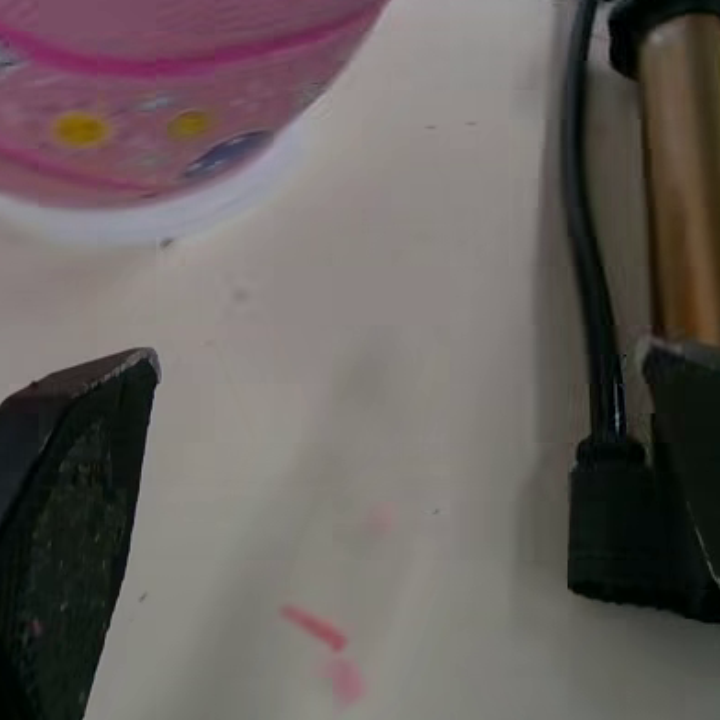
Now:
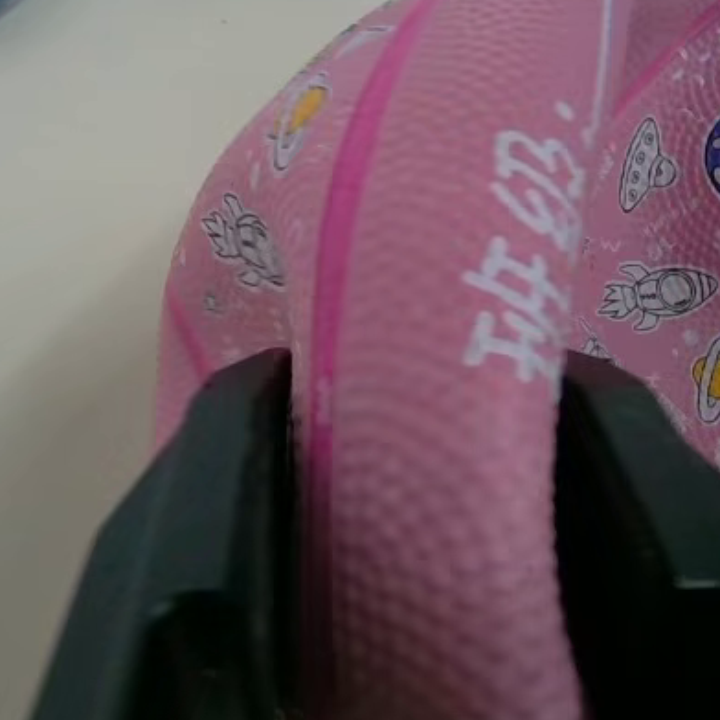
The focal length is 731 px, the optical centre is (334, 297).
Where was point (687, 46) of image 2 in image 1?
out of view
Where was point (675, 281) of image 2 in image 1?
out of view
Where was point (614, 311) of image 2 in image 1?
out of view
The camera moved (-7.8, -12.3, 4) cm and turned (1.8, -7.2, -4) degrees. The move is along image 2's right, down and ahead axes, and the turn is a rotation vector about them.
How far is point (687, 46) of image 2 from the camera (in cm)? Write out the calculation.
In image 1: out of view, so can't triangulate
Depth by eye ≈ 12.9 cm
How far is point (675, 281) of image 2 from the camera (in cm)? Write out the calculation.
In image 1: out of view, so can't triangulate
Depth by eye ≈ 13.6 cm
